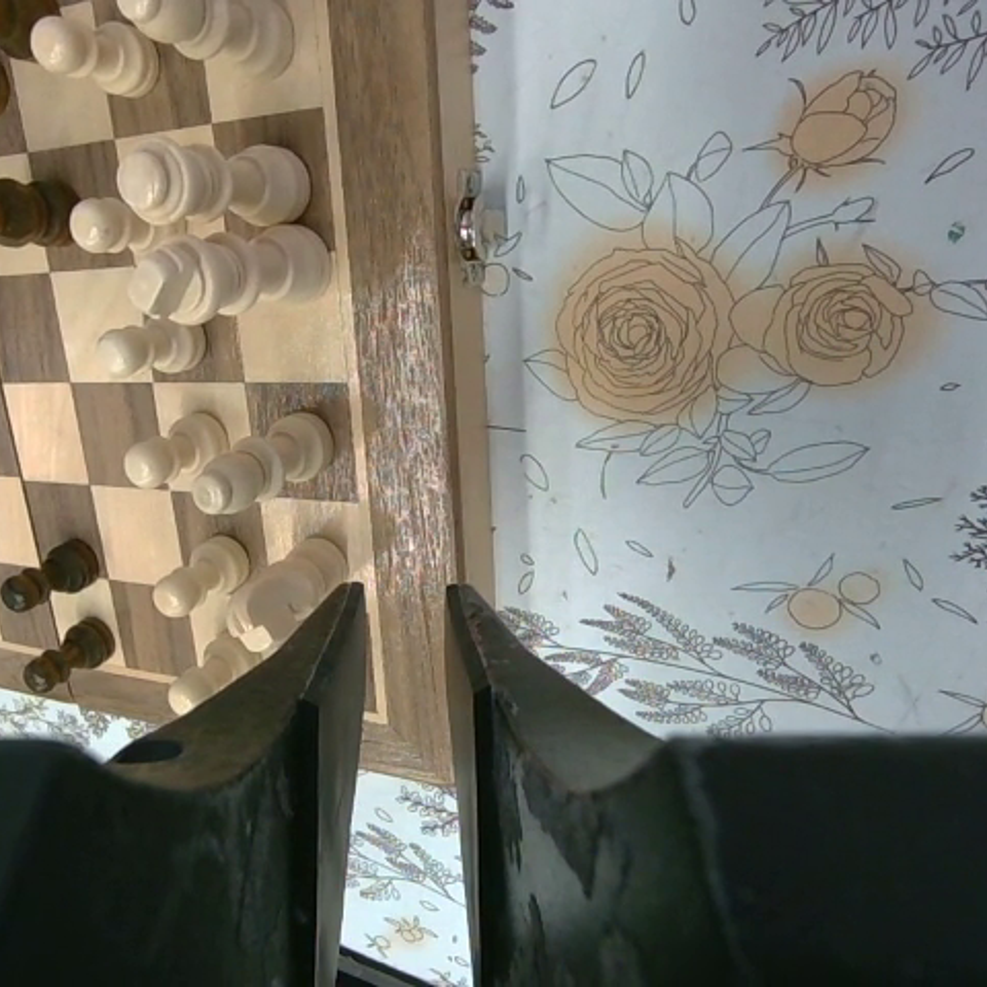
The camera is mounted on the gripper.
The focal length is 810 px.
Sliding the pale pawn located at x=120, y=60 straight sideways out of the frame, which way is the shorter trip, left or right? Left.
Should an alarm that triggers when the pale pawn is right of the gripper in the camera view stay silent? Yes.
